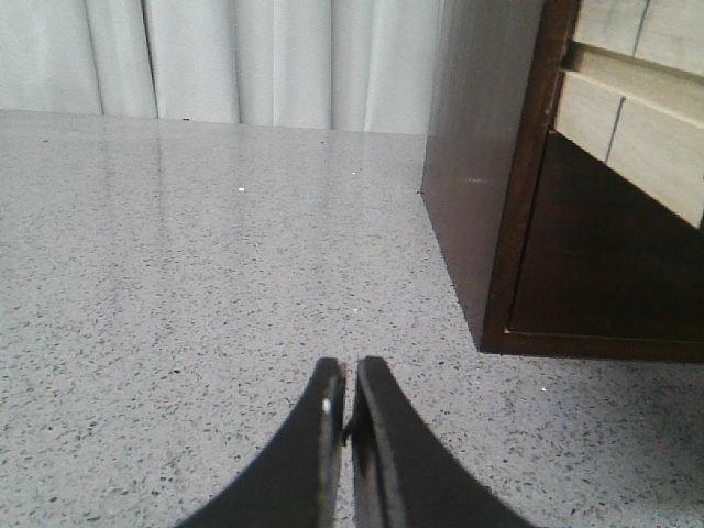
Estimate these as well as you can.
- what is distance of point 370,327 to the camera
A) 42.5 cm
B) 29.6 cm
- B
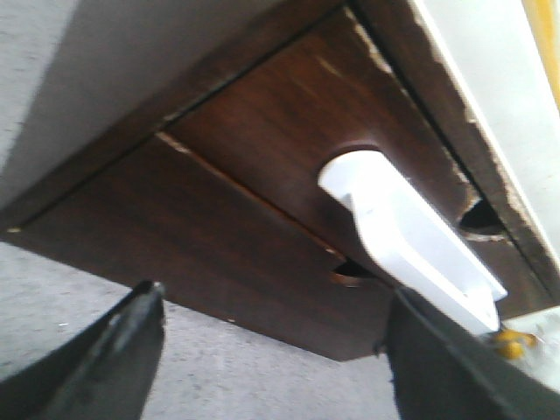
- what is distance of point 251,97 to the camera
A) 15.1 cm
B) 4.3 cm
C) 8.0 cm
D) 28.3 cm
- A
